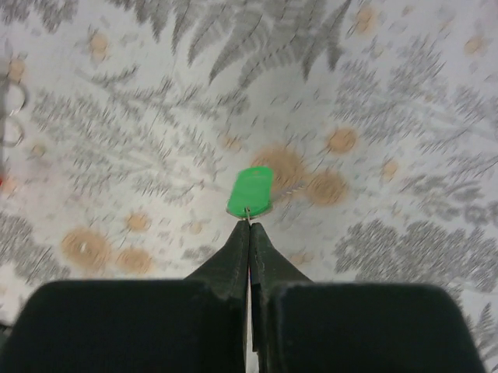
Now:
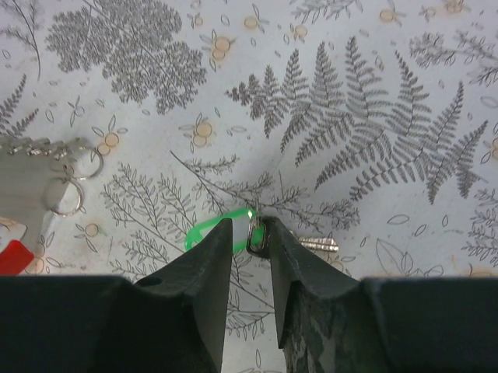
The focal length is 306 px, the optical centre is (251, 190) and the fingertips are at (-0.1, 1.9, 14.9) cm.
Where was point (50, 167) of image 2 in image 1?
out of view
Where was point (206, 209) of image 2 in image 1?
[125, 117]
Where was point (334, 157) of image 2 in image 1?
[220, 53]
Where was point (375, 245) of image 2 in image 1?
[263, 123]
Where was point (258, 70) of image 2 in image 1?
out of view
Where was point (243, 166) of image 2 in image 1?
[145, 74]
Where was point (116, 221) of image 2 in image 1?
[54, 140]
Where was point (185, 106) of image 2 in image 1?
[71, 20]
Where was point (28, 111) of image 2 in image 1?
out of view
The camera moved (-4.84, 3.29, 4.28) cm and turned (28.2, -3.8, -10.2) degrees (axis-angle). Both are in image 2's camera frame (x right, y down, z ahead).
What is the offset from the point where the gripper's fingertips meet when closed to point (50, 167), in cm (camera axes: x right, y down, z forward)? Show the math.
In image 1: out of view, so can't triangulate
Depth ≈ 19.5 cm
Right of the camera ≈ -13.0 cm
Down from the camera ≈ -1.5 cm
From the fingertips = (right, down, depth) - fingertips = (-13.0, -1.5, 19.5) - (-0.1, 1.9, 14.9) = (-12.9, -3.4, 4.6) cm
Is that point where the fingertips would close? no
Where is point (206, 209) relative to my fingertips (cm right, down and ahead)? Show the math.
In image 1: (125, 117)
Lens distortion: small
Corrected for the turn = (125, 117) rotated by (-28.2, 3.8, 10.2) degrees = (150, 251)
Shift in x = 150 - 206 = -56 px
Pixels from centre = 150 - 251 = -101 px
Depth = (focal length × move right - pixels from centre × move ahead) / shift = (306 × (-4.84) - (-101) × 4.28) / (-56) = (-1481.04 - (-432.28)) / (-56) = -1048.76 / (-56) = 18.7 cm
Right of the camera = (x - centre x) × depth / focal length = (206 - 251) × 18.7 / 306 = -2.8 cm
Down from the camera = (y - centre y) × depth / focal length = (209 - 190) × 18.7 / 306 = 1.2 cm
From the fingertips = (right, down, depth) - fingertips = (-2.8, 1.2, 18.7) - (-0.1, 1.9, 14.9) = (-2.7, -0.7, 3.8) cm
Is that point where the fingertips would close? no
